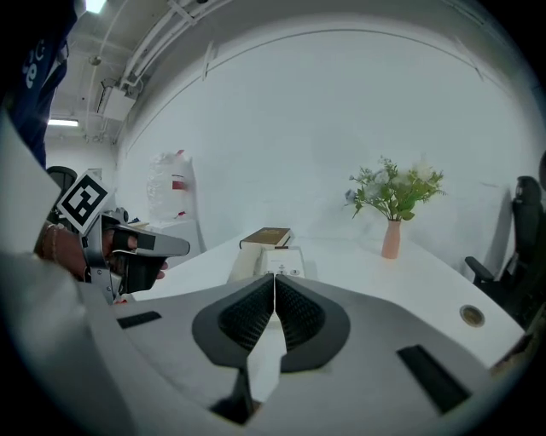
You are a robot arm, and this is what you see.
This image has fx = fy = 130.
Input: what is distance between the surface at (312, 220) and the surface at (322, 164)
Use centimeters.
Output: Around 26.4 centimeters, point to point.
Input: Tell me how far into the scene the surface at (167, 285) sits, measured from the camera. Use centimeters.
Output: Maybe 27.0 centimeters.
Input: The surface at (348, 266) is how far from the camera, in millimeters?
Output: Close to 343 millimeters.
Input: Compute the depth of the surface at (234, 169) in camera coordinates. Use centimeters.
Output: 72.8 centimeters from the camera.
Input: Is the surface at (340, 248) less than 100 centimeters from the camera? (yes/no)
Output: yes
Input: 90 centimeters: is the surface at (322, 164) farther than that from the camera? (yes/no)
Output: no
